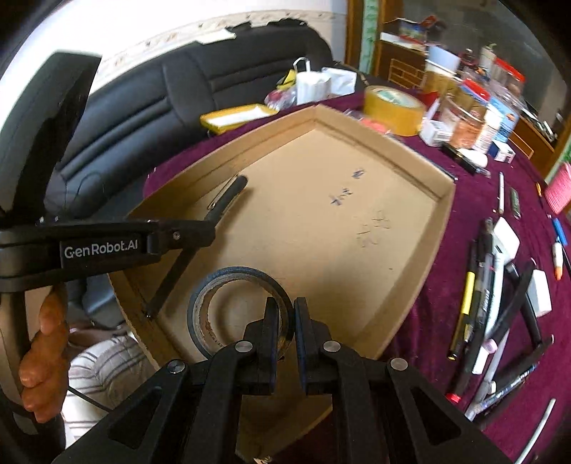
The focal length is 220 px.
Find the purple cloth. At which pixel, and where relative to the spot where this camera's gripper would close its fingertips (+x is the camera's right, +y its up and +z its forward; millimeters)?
(442,359), offset (135, -60, 1)

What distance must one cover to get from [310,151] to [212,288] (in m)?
0.205

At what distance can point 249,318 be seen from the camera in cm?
15.0

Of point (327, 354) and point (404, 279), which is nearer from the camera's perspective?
point (327, 354)

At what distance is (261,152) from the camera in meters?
0.237

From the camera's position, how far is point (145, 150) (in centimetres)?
75.8

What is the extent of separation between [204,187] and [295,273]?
12.7cm

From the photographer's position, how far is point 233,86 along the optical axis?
0.832 m

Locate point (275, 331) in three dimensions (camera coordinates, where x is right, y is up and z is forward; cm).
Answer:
(-0.3, -3.5, 8.6)

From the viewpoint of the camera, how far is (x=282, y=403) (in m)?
0.121

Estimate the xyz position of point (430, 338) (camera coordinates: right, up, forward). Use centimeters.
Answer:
(12.5, -7.7, 14.1)

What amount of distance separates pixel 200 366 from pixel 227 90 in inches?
43.91

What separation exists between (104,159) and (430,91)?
1.134 m

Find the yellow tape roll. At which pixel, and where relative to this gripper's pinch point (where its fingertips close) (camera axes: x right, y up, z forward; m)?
(393, 103), offset (0.167, 0.252, 0.119)

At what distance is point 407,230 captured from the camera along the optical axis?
18.9 centimetres

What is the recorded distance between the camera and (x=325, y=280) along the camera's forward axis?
165 millimetres

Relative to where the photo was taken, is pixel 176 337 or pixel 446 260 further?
pixel 446 260

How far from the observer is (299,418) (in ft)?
0.333
